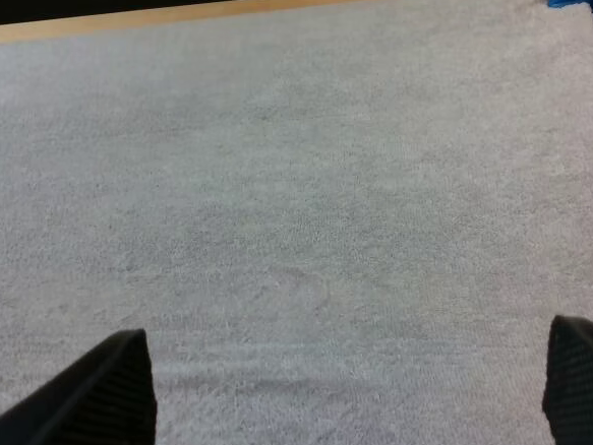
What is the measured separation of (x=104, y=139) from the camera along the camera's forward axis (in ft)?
1.904

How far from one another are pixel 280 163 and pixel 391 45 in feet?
0.611

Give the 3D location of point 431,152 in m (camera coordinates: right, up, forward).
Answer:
(0.107, 0.055, 0.489)

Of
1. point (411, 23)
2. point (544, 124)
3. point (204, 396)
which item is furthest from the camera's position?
point (411, 23)

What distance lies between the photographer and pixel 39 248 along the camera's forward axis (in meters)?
0.494

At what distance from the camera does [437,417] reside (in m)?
0.339

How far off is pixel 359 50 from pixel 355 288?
0.953ft

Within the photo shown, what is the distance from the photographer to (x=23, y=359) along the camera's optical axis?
42.1cm

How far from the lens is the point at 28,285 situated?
18.42 inches

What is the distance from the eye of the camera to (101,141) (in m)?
0.580

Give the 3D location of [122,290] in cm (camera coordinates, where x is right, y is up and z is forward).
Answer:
(-12.4, -4.8, 44.7)

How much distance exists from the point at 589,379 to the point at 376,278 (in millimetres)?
319

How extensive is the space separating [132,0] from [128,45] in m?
0.142

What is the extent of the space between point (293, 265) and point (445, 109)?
200mm

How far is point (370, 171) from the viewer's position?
48.7 cm

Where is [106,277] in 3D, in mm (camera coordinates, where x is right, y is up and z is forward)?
(-139, -41, 458)

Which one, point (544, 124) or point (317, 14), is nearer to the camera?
point (544, 124)

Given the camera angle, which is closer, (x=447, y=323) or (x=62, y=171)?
(x=447, y=323)

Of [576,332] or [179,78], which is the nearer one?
[576,332]

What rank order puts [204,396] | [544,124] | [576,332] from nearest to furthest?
[576,332] < [204,396] < [544,124]

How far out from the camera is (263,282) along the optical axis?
42.8cm

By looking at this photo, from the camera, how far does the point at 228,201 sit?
492 mm

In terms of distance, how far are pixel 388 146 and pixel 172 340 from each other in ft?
0.754
